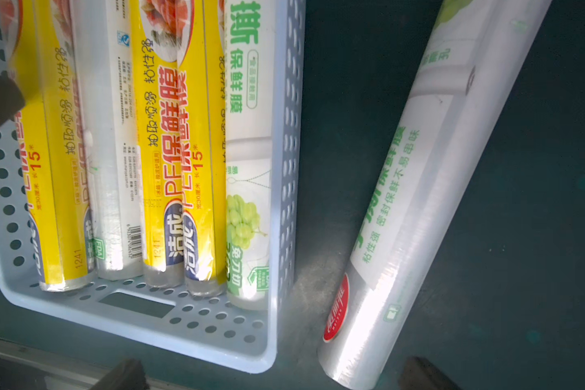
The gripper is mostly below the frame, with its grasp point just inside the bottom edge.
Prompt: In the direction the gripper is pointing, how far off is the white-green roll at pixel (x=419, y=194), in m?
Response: 0.088 metres

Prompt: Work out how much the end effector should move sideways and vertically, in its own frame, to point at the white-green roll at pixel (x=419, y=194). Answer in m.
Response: 0.084 metres to the right; 0.031 metres up

